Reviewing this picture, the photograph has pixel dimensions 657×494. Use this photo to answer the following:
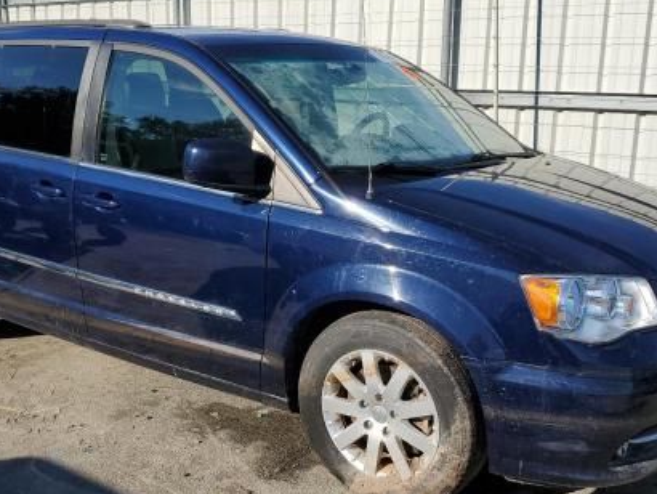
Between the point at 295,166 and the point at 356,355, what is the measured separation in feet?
2.57

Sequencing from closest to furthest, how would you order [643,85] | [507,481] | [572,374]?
[572,374] < [507,481] < [643,85]

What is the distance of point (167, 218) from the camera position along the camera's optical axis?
3.60 meters

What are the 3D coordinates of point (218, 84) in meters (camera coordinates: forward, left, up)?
(3.56, 0.47, 0.69)

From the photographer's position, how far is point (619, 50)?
22.5 feet

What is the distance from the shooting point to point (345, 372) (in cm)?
323

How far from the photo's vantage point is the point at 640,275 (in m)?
2.94

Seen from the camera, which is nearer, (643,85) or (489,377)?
(489,377)

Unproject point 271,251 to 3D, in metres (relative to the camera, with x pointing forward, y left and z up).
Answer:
(3.32, 0.23, -0.02)

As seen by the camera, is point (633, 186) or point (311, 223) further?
point (633, 186)

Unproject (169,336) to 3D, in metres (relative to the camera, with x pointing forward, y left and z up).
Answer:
(3.73, 0.72, -0.40)

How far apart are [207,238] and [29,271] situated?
1295 millimetres

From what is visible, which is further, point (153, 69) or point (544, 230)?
point (153, 69)

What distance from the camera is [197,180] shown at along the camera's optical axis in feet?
10.8

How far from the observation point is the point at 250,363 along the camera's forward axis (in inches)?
138

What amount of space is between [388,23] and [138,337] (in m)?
4.97

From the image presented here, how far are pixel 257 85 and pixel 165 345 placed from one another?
123cm

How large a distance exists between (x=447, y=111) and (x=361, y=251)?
151cm

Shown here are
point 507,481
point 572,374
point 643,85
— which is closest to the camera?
point 572,374

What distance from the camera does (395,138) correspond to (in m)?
3.81

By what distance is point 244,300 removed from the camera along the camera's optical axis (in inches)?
136

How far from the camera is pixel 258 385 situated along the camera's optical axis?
3.52m

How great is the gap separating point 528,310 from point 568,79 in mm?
4767
